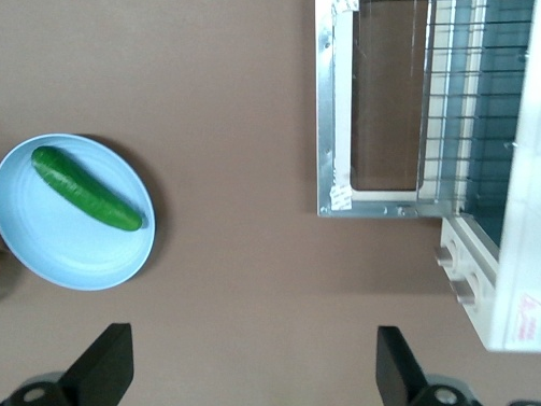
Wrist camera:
Prompt: Is the separation between the oven at pixel x=473, y=96 and the tool tip below 70 centimetres?
Response: yes

